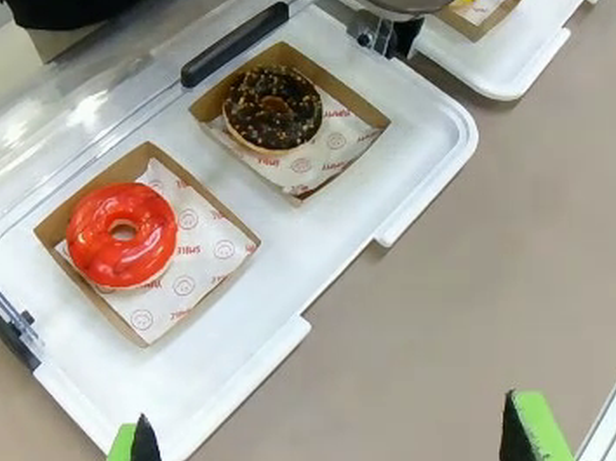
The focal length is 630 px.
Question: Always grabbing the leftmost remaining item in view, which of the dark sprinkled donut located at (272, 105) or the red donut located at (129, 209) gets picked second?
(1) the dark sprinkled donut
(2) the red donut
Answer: (1)

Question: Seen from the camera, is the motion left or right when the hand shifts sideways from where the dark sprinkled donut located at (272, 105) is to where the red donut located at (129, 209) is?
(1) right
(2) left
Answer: (2)

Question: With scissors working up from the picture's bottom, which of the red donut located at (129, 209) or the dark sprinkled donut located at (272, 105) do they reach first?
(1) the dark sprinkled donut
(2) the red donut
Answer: (2)

